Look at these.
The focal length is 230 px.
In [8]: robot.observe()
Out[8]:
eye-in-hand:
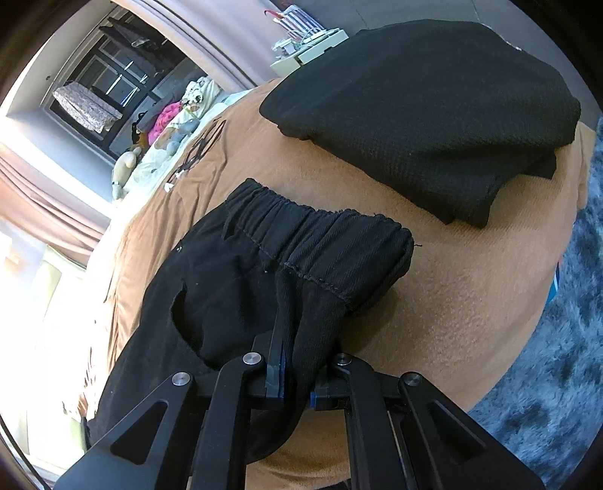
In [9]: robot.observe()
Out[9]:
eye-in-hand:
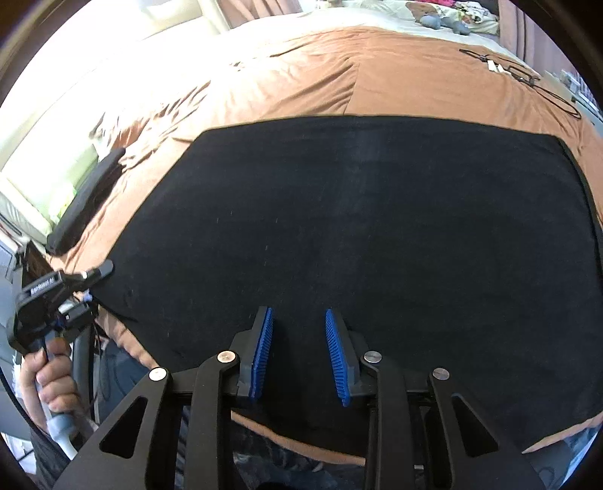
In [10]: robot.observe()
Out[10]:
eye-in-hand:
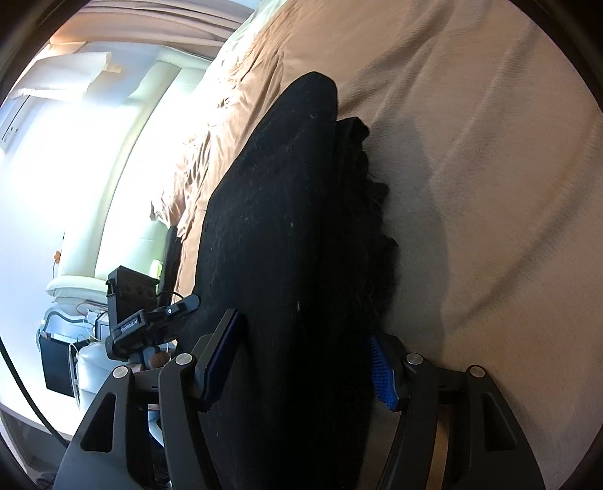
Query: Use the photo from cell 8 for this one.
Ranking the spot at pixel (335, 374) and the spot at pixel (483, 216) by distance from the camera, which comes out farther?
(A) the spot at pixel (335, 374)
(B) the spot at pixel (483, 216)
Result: (B) the spot at pixel (483, 216)
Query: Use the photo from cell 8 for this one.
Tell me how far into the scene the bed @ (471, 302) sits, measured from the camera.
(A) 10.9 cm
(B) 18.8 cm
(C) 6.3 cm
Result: (A) 10.9 cm
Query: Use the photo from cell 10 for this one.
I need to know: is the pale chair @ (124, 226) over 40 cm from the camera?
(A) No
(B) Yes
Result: (B) Yes
